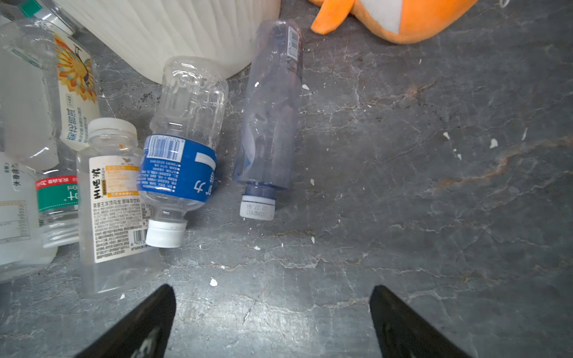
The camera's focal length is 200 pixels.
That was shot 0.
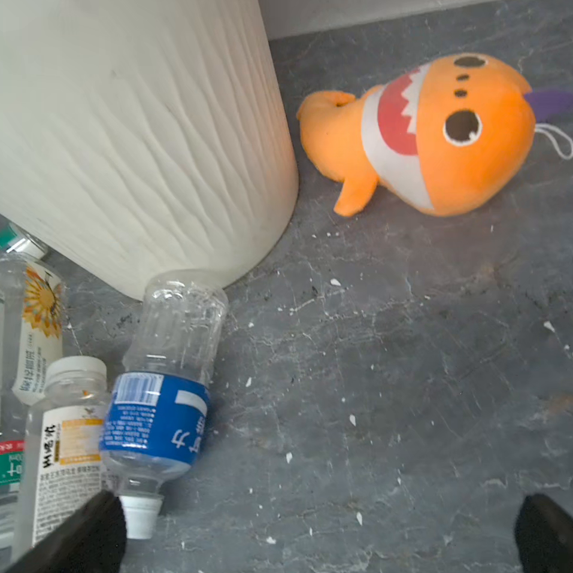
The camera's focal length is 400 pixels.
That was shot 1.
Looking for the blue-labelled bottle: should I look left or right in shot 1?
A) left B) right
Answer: A
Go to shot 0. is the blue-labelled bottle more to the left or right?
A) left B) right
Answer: A
